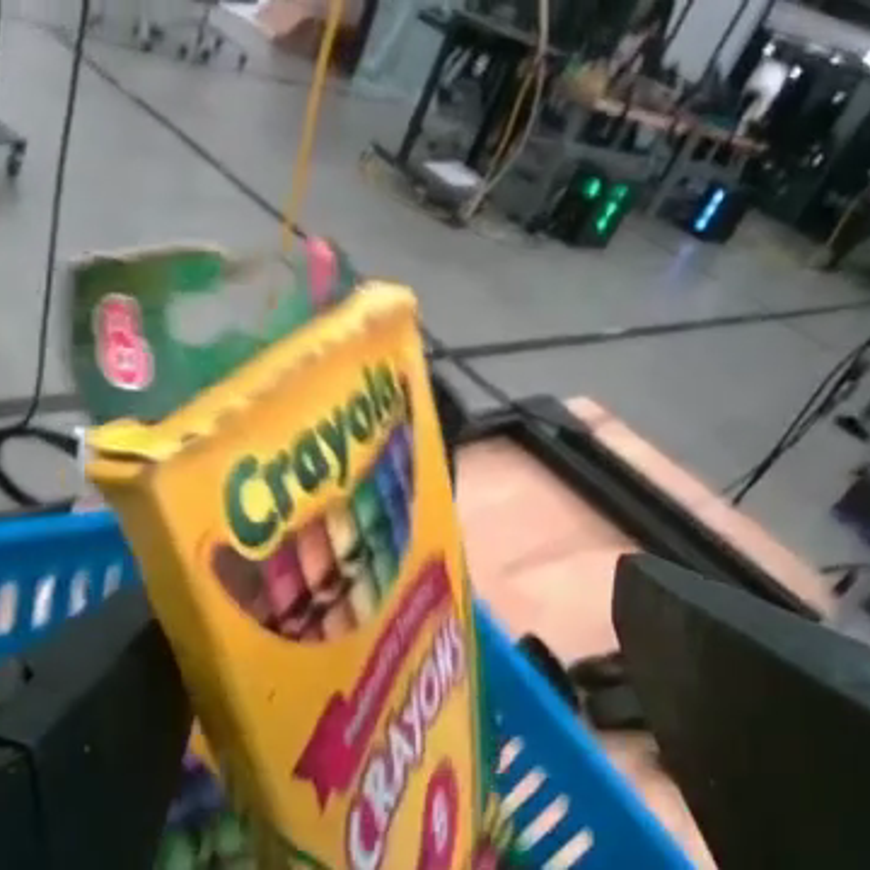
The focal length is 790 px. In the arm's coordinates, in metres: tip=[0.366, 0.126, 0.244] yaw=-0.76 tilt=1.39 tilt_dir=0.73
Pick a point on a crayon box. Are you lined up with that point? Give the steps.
Crayon box: at (312, 617)
Going straight down, the gripper lands at: (414, 578)
Error right in the image ~ -0.016 m
Error up in the image ~ -0.018 m
Image right, in the arm's axes = (cos(yaw), sin(yaw)) = (cos(-0.76), sin(-0.76)) = (0.725, -0.689)
Image up, in the arm's axes = (-sin(yaw), cos(yaw)) = (0.689, 0.725)
Move = error right * image right + error up * image up = -0.016 * (0.725, -0.689) + (-0.018) * (0.689, 0.725) = (-0.024, -0.002) m
Target = tip + move = (0.366, 0.126) + (-0.024, -0.002) = (0.342, 0.124) m
Distance to move = sqrt((-0.024)**2 + (-0.002)**2) = 0.024 m
Lined up (within 0.02 m)? 0.024 >= 0.02, so no
